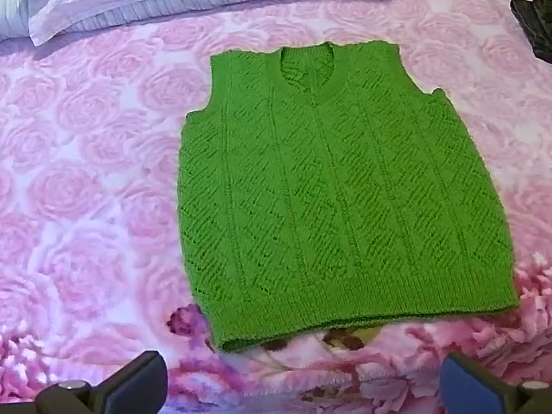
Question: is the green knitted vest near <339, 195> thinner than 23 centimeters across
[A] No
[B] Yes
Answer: A

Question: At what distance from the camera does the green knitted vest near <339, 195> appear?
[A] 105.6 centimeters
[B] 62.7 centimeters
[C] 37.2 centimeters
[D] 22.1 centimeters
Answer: B

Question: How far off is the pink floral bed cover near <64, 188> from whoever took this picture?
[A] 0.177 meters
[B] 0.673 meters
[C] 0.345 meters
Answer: B

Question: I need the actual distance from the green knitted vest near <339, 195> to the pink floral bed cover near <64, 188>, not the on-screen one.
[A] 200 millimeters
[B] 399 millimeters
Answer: B

